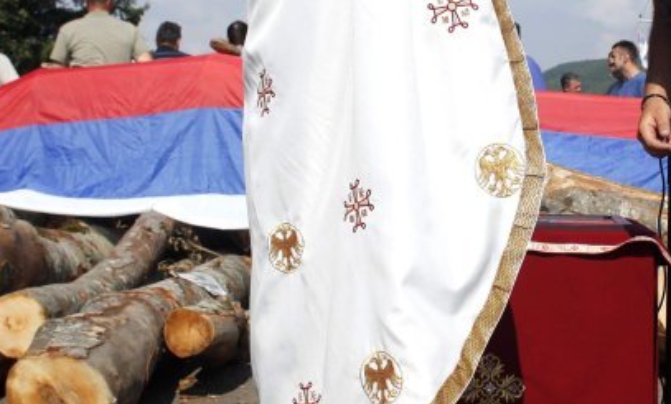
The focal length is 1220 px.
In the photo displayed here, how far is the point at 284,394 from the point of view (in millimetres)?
3161

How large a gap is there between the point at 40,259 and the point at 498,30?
173 inches

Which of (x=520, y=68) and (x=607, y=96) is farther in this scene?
(x=607, y=96)

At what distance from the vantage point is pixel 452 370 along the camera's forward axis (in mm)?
2952

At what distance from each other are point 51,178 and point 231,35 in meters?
2.88

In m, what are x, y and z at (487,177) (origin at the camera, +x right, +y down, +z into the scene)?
(0.37, -0.06, 2.99)

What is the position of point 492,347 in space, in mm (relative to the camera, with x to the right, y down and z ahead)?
(436, 402, 3377)

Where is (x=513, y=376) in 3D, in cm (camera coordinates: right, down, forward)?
(49, 48, 335)

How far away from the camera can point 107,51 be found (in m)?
10.8

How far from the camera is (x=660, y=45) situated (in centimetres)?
346

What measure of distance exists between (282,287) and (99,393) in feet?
6.14

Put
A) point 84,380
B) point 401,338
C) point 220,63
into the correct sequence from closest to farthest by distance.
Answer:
point 401,338 < point 84,380 < point 220,63

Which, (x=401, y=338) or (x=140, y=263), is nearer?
(x=401, y=338)

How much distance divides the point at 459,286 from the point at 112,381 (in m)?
2.29

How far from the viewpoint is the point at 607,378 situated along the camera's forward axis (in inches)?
130

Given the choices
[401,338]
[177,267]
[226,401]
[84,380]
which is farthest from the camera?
[177,267]

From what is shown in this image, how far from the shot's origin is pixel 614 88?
38.2ft

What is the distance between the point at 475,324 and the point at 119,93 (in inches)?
248

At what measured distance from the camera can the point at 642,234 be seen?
330 cm

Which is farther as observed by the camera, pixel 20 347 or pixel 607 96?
pixel 607 96

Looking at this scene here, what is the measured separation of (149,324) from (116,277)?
154cm

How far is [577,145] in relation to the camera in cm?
934

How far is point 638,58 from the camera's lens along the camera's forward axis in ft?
38.8
